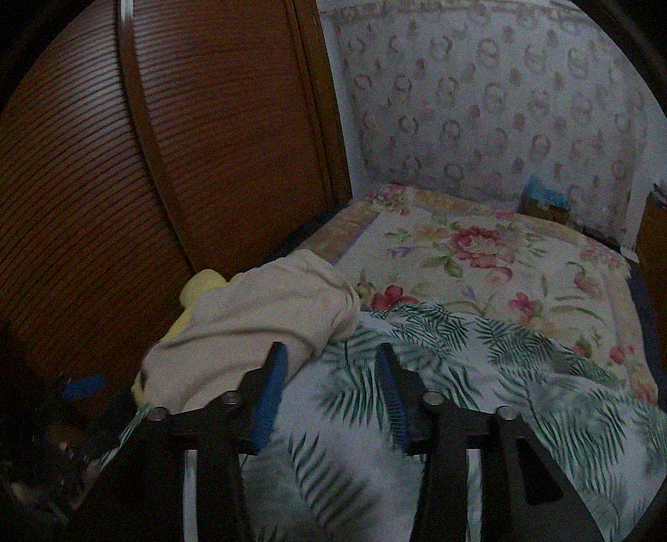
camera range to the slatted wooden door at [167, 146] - 0.538 metres
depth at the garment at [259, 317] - 0.253 metres
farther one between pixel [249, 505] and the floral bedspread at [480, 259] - the floral bedspread at [480, 259]
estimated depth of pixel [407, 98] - 1.385 metres
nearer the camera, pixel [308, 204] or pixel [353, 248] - pixel [353, 248]
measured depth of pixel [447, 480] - 0.045 metres
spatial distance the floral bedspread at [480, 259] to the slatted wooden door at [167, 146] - 0.965 metres
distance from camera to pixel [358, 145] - 1.835 metres
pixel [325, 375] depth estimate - 0.225 metres
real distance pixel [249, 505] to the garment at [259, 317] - 0.175 metres
